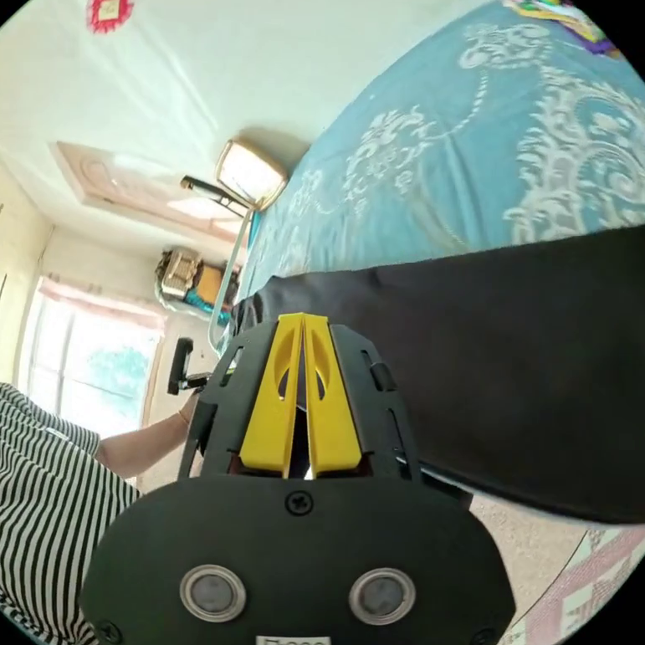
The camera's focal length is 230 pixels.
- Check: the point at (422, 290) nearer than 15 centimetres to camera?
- no
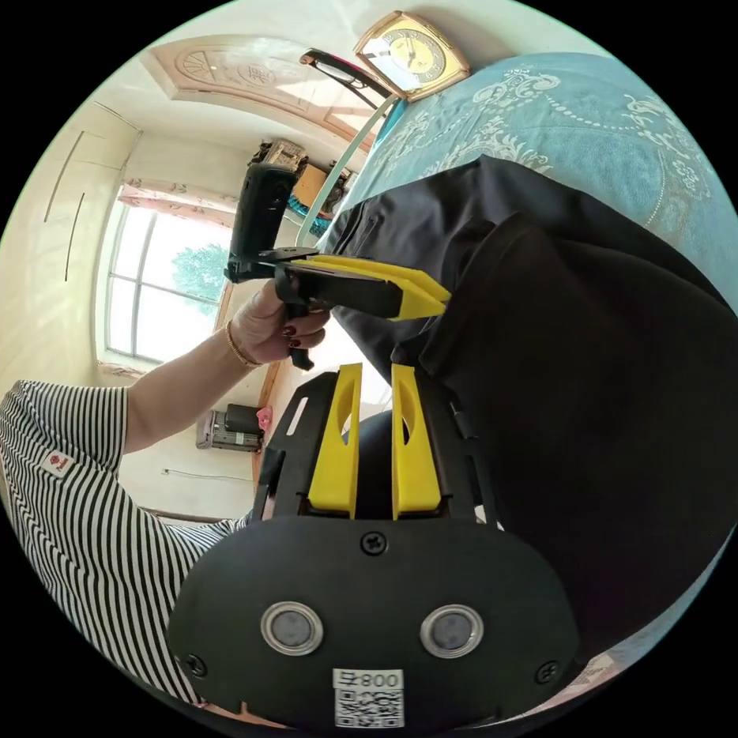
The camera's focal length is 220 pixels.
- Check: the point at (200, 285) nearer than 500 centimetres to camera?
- yes
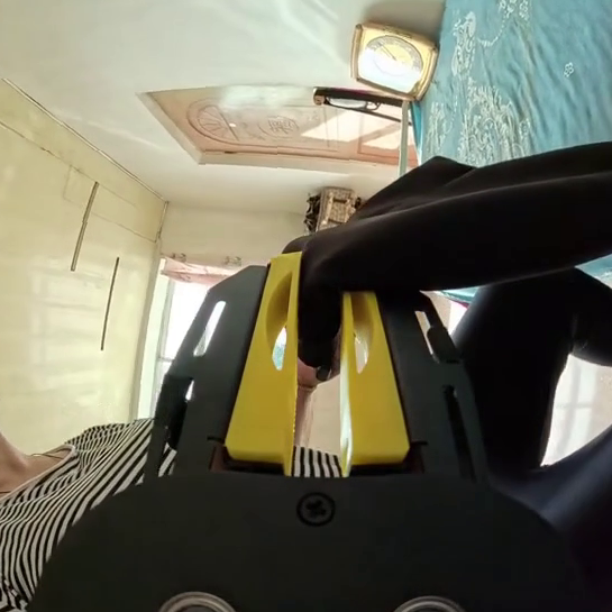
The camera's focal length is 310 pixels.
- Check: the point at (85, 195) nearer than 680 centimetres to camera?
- yes
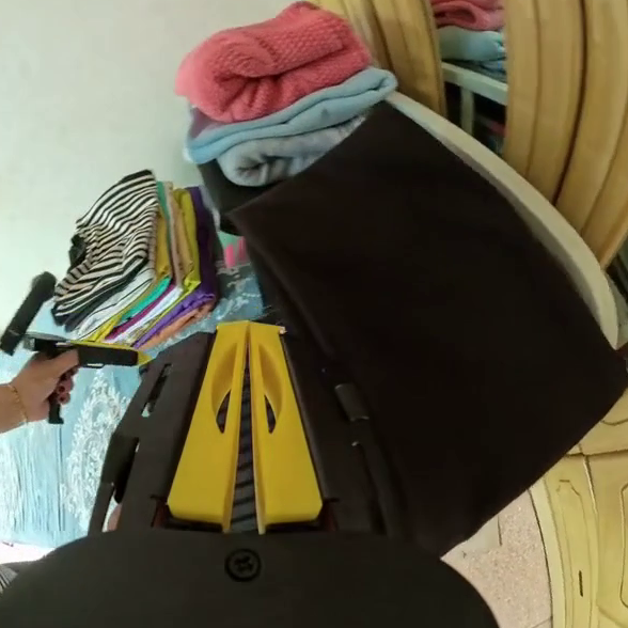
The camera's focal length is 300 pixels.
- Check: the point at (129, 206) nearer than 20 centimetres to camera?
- no
